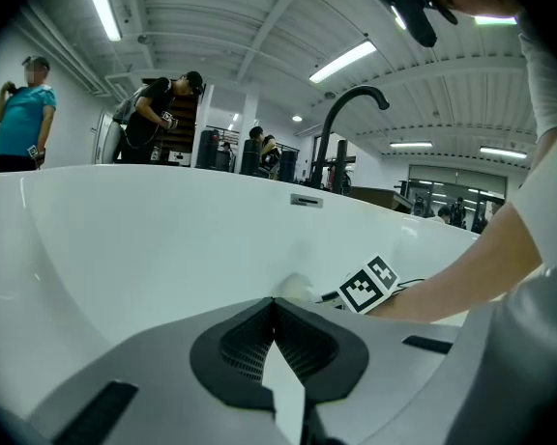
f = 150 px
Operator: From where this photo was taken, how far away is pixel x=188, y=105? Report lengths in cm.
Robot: Somewhere near 243.4 centimetres.
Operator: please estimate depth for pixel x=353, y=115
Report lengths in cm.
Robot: The camera is 286.6 centimetres from pixel x=353, y=115.
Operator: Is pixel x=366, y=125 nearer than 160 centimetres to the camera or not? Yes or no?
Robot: no
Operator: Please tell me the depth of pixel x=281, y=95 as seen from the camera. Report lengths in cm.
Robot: Roughly 256.4 centimetres from the viewpoint.
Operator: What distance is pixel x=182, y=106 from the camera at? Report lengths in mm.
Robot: Approximately 2400 millimetres.
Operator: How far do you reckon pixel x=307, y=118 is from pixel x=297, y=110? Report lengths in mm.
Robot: Roughly 345 millimetres.
